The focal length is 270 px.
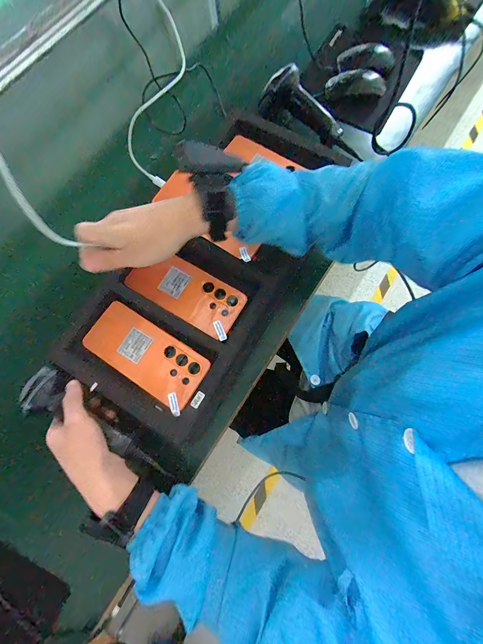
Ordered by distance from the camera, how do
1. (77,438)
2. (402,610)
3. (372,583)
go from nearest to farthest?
(402,610), (372,583), (77,438)

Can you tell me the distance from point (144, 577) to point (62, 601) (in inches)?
7.82

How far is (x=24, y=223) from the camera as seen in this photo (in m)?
0.680

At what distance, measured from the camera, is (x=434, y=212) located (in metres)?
0.267

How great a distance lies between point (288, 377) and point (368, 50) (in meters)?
0.647

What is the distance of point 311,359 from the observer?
546 mm

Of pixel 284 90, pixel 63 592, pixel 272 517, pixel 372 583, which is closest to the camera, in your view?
pixel 372 583

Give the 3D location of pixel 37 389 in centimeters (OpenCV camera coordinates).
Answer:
(-25.7, 8.5, 34.5)

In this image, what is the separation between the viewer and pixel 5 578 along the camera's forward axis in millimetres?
351

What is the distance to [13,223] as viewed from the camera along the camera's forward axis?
0.666 metres

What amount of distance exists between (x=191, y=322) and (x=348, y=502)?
0.281 m

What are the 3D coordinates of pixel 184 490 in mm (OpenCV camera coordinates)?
(-66, 196, 318)

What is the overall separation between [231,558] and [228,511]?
788mm

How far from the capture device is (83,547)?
1.309 ft

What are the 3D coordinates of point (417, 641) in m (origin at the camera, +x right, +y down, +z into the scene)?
(0.115, 0.209, 0.179)

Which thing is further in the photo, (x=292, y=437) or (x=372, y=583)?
(x=292, y=437)

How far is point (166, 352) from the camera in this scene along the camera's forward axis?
0.370 m

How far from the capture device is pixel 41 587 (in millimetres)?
357

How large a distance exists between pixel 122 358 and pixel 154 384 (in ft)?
0.189

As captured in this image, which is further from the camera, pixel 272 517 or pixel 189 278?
pixel 272 517

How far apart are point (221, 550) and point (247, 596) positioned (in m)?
0.045

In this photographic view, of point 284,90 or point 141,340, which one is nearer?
point 141,340

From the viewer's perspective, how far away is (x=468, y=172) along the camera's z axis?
0.248 m
